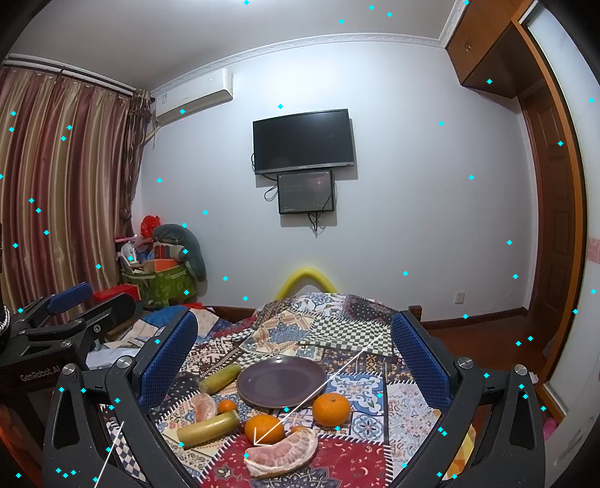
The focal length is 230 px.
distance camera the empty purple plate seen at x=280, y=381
1.5 ft
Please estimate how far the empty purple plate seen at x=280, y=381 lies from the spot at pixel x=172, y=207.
6.3 ft
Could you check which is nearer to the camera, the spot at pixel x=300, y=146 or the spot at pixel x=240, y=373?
the spot at pixel x=240, y=373
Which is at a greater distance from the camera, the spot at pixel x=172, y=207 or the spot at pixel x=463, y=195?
the spot at pixel x=172, y=207
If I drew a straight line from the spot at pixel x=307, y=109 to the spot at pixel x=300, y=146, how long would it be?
1.1 ft
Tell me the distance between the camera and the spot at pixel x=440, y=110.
4.2 ft
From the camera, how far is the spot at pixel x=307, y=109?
5.0 ft
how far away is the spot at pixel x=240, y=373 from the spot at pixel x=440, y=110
6.6 ft
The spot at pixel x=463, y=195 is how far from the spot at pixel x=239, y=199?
5.7 ft
